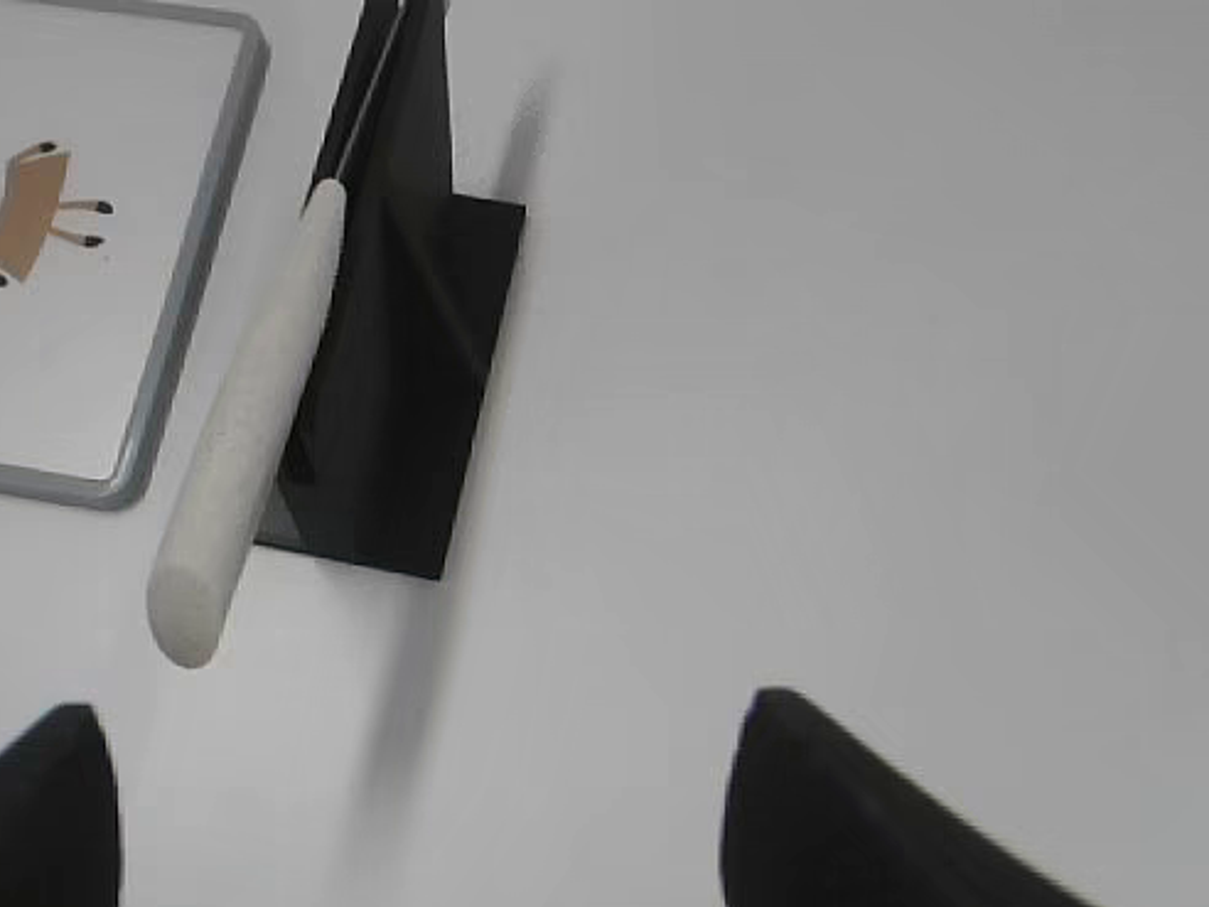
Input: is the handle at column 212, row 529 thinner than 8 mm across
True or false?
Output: false
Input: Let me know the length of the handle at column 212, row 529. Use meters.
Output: about 0.132 m
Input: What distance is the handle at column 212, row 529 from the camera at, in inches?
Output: about 10.8 in
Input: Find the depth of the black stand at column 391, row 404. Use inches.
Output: about 16.2 in
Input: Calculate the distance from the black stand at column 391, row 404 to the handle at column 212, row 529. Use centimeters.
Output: about 14.9 cm
